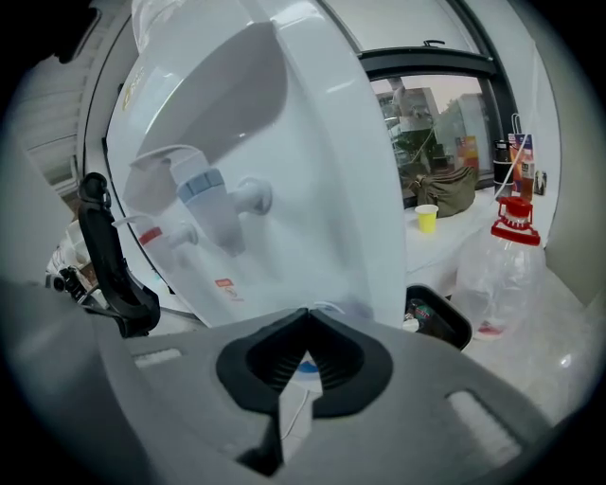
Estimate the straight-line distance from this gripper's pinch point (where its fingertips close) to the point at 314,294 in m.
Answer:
0.04

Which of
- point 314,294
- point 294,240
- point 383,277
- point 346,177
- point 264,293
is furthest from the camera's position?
point 264,293

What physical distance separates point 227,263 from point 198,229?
2.06 inches

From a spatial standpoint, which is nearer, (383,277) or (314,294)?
(383,277)

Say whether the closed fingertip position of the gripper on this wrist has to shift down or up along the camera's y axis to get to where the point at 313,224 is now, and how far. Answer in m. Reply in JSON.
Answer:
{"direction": "up", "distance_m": 0.064}

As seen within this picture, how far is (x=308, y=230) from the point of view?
112mm

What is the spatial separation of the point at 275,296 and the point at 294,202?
11.6 cm

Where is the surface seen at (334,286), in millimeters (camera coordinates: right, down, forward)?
(28, 44, 130)

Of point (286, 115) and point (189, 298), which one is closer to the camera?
point (286, 115)

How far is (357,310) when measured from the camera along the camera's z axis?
0.13 meters

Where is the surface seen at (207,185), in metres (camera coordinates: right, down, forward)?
(-0.050, -0.028, 0.062)

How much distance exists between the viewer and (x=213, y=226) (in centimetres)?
7.1

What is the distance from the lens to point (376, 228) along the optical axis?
0.07 m

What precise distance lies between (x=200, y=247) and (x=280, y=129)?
0.16 m

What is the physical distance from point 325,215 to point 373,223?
0.122 ft

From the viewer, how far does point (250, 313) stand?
0.644ft

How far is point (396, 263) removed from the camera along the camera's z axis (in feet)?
0.26

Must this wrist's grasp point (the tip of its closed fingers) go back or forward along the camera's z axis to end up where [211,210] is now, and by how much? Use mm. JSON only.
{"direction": "back", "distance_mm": 39}

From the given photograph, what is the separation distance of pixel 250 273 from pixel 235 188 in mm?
91

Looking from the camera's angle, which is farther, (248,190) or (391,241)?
(248,190)

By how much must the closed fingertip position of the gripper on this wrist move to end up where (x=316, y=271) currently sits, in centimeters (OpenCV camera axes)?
(1.7, -2.4, 2.2)

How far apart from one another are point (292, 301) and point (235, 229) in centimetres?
11.4

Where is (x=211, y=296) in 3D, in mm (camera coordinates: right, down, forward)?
(-150, 90, 197)

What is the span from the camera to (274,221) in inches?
4.54

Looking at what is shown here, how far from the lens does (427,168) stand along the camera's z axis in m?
0.58

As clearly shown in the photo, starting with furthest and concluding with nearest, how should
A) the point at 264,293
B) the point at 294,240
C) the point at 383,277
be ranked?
the point at 264,293 → the point at 294,240 → the point at 383,277

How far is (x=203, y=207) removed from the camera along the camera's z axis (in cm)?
6.5
